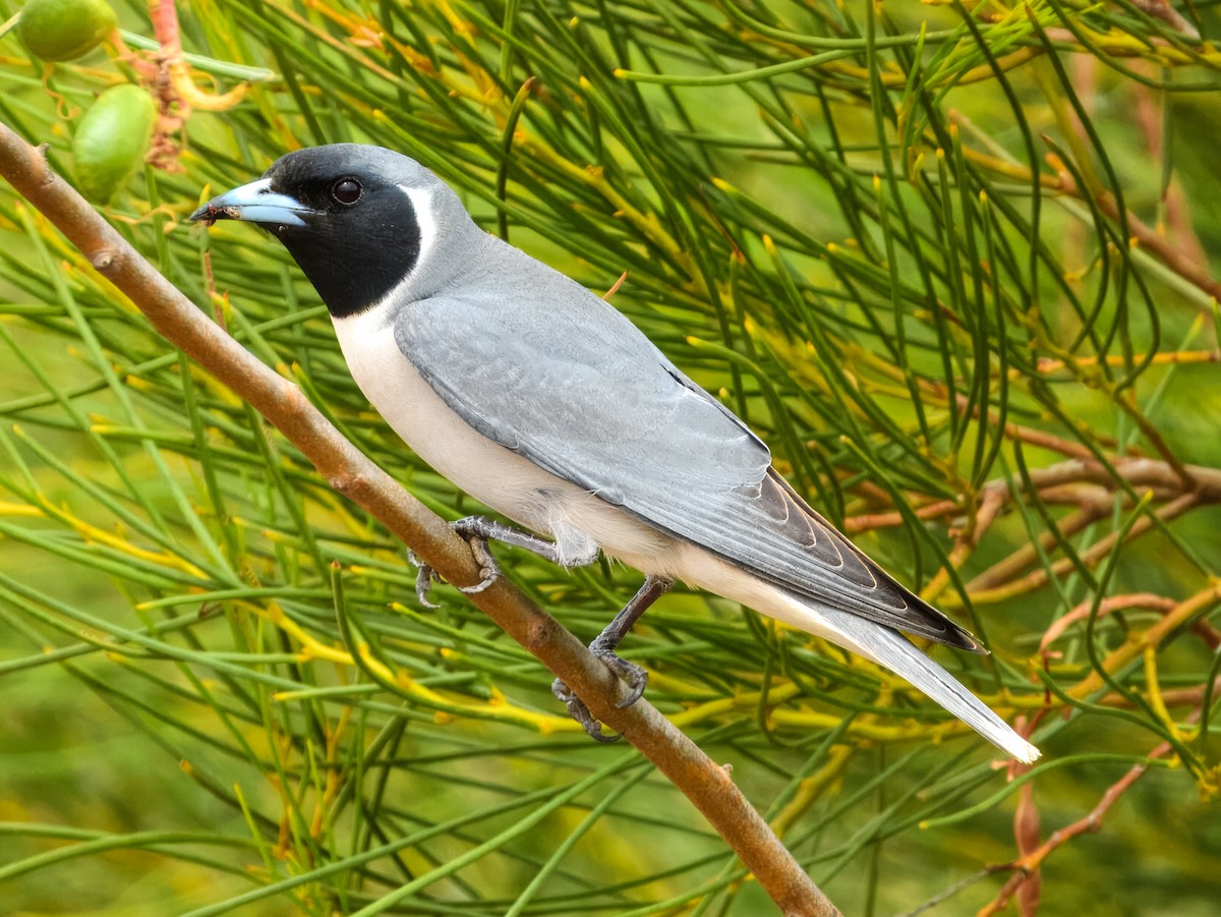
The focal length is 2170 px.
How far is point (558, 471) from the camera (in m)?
0.411
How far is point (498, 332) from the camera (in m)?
0.424
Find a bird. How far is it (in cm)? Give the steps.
Position in the image: (575, 417)
Edges: (257, 179), (1033, 759)
Span in pixels = √((1033 - 257)² + (759 - 179)²) = 969 px
Physical span ≈ 18.5 cm
Depth = focal length × physical span / span in pixels = 2170 × 18.5 / 969 = 41.4 cm
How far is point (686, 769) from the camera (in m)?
0.368
